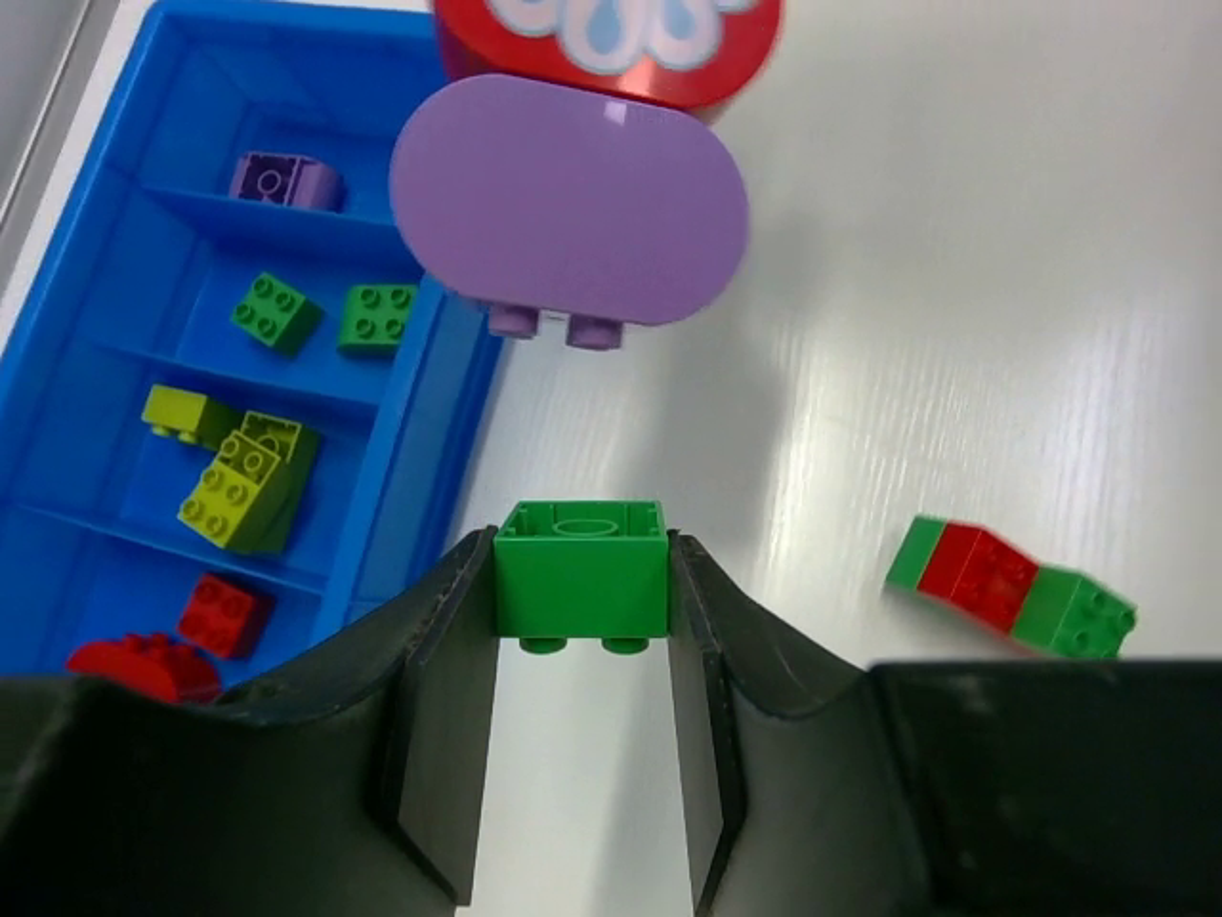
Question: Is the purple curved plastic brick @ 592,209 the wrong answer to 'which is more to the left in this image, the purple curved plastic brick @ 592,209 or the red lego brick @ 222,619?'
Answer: yes

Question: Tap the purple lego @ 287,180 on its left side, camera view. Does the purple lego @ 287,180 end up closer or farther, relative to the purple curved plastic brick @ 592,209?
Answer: closer

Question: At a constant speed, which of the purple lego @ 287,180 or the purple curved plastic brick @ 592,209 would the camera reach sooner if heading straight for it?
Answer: the purple curved plastic brick

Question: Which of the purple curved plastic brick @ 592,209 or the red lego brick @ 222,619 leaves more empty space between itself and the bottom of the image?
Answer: the purple curved plastic brick

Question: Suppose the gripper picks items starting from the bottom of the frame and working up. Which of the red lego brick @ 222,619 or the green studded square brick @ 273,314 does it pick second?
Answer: the green studded square brick

